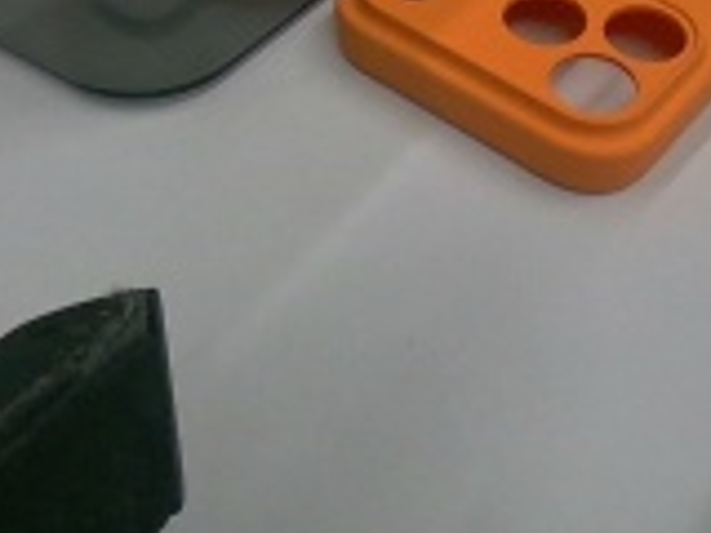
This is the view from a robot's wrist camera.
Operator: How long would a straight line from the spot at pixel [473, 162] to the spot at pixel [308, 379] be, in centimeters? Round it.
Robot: Best guess: 6 centimeters.
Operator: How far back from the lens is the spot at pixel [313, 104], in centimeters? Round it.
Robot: Maybe 20 centimeters.
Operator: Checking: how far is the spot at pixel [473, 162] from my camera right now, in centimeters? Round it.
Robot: Looks like 19 centimeters.
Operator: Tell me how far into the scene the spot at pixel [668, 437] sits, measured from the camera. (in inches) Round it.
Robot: 6 inches from the camera.
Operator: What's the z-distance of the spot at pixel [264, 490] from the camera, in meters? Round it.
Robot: Around 0.15 meters.
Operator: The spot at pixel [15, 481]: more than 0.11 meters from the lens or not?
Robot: No
